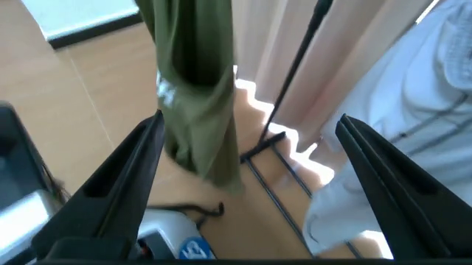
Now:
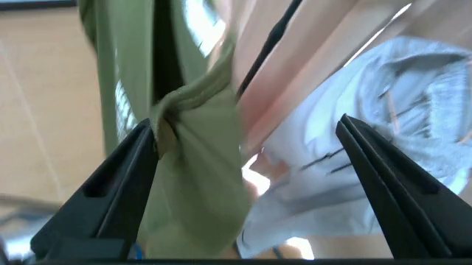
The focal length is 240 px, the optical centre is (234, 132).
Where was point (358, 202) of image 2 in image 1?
[449, 188]
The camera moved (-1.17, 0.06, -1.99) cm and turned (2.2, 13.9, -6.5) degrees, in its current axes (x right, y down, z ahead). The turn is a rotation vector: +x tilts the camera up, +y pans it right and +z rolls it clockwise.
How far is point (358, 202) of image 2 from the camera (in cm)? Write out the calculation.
Match in image 1: (449, 188)
Lens distortion: small
Corrected for the turn = (449, 188) rotated by (-2.2, -13.9, 6.5) degrees = (356, 206)
Shift in y = 206 - 202 = 4 px, too small to triangulate
Estimated depth: about 40.0 cm
